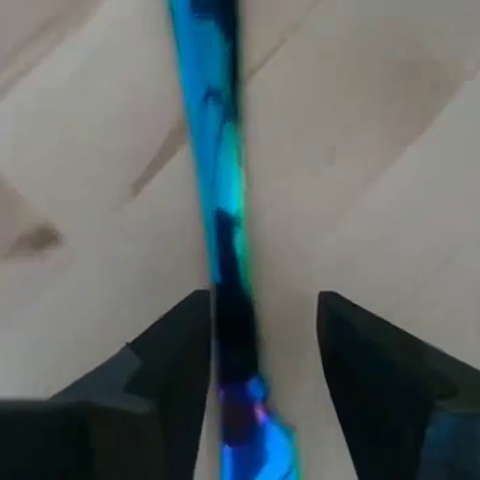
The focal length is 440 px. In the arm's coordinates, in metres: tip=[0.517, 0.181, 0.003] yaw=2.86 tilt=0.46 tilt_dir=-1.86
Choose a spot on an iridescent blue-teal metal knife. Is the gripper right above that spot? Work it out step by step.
Iridescent blue-teal metal knife: at (259, 452)
Where the gripper would land: (264, 307)
Error right in the picture: about -0.002 m
Error up in the picture: about -0.037 m
Picture right, in the arm's axes = (cos(yaw), sin(yaw)) = (cos(2.86), sin(2.86)) = (-0.961, 0.278)
Picture up, in the arm's axes = (-sin(yaw), cos(yaw)) = (-0.278, -0.961)
Move = error right * picture right + error up * picture up = -0.002 * (-0.961, 0.278) + (-0.037) * (-0.278, -0.961) = (0.012, 0.035) m
New position = tip + move = (0.517, 0.181) + (0.012, 0.035) = (0.529, 0.216) m
Length of the move = sqrt(0.012^2 + 0.035^2) = 0.037 m
Lined up (within 0.02 m)? 0.037 >= 0.02, so no
